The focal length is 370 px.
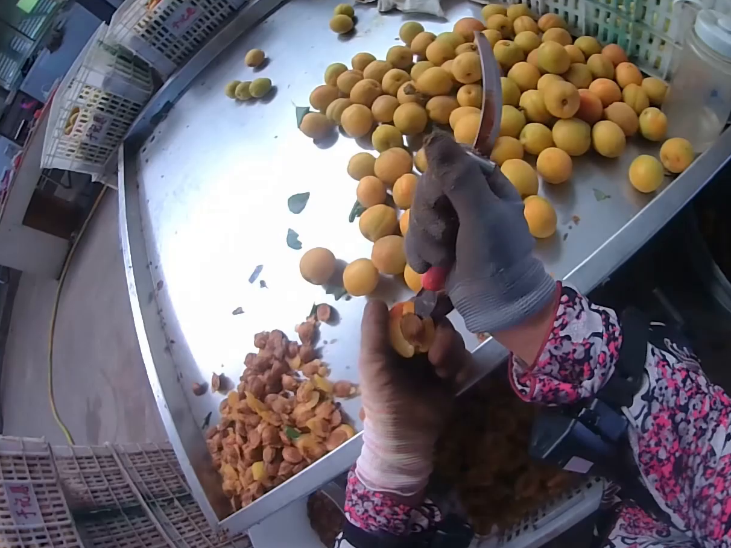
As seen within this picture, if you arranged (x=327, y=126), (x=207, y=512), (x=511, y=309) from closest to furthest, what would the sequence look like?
(x=511, y=309)
(x=207, y=512)
(x=327, y=126)

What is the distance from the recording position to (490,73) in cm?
16.8

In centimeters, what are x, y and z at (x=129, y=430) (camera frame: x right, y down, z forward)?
(-102.2, 60.8, 121.8)

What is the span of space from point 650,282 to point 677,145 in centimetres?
27.2

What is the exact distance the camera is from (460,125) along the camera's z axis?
38.7 cm

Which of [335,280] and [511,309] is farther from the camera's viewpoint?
[335,280]

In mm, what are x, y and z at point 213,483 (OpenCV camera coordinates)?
(-243, 304, 460)

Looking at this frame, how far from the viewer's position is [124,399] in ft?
4.057

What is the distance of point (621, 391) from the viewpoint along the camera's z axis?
0.179 meters

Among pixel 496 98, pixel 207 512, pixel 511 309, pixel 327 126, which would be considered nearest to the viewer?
pixel 496 98

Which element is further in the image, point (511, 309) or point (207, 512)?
point (207, 512)

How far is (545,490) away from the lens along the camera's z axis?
0.466 metres

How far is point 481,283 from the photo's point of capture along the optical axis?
0.199 metres

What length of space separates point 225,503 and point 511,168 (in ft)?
1.892

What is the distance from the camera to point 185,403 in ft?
1.723

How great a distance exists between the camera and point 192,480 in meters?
0.425

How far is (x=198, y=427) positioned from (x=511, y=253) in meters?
0.530

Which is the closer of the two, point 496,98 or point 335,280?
point 496,98

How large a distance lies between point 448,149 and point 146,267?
67.7cm

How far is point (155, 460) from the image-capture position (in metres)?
0.925

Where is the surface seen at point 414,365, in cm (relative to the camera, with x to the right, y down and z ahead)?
(3.6, 6.8, 26.9)

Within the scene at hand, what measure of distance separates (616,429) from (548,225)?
0.234 metres

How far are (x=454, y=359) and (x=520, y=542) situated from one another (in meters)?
0.366
